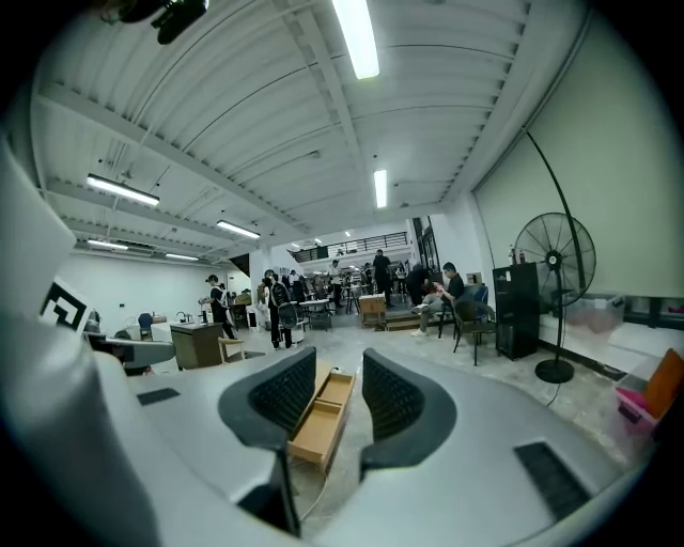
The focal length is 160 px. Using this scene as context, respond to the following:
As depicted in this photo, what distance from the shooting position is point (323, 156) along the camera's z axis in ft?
6.47

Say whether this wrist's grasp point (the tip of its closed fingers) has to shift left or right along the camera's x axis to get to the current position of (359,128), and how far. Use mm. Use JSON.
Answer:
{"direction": "right", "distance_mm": 251}

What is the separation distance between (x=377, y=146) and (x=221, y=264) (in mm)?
6424

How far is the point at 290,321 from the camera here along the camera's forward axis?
2.75m

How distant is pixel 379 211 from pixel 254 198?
9.643 feet

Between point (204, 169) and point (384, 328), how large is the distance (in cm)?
431.1

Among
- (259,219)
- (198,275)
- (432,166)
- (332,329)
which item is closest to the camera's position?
(432,166)

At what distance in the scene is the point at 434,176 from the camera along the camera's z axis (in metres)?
2.60

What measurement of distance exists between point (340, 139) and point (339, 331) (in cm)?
380.5

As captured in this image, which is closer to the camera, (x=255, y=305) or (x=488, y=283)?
(x=488, y=283)

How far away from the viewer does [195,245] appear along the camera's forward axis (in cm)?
425.0

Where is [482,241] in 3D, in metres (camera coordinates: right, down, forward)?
(2.698, -0.522, 2.439)

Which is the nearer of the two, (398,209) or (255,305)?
(398,209)

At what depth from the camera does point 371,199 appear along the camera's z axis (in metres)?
3.20

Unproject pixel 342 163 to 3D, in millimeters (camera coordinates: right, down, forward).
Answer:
(49, -1587, 2175)

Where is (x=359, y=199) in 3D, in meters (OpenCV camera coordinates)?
(0.435, -1.510, 3.287)

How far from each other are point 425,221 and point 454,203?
68.47 inches

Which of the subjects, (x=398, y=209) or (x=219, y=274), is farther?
(x=219, y=274)

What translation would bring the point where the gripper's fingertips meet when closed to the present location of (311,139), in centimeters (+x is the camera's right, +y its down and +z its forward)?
(-33.1, -164.5, 154.0)

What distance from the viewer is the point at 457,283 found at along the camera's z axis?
2.31 metres

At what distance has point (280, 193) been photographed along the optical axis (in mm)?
2708

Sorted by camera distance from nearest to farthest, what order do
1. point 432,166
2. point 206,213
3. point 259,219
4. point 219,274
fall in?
point 432,166 → point 206,213 → point 259,219 → point 219,274

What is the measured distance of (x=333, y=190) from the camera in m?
2.86

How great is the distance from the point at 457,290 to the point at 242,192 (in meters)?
3.87

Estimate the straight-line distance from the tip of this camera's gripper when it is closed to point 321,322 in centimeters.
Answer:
451.8

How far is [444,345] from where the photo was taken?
208.4cm

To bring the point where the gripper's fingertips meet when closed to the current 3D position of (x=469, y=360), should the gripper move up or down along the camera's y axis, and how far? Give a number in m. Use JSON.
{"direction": "down", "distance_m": 1.052}
